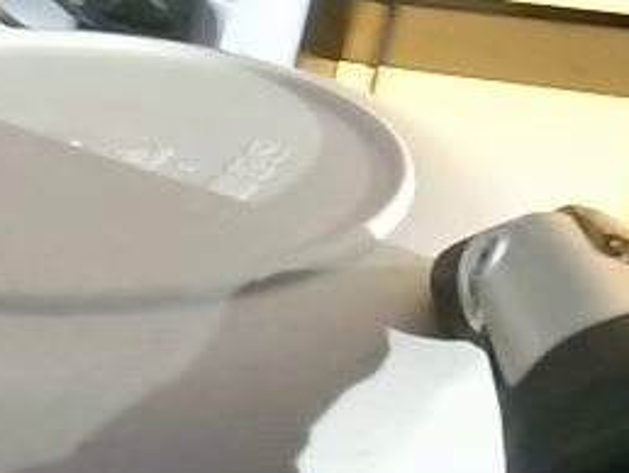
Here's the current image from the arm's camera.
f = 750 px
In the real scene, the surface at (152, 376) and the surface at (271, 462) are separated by 2.0 cm, point to point.
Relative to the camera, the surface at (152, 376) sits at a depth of 9.8 cm.
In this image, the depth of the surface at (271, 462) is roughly 9.5 cm.
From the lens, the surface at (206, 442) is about 9.4 cm away.
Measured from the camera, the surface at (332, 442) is 9.8 cm away.
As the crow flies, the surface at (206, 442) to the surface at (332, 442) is 1.7 cm.
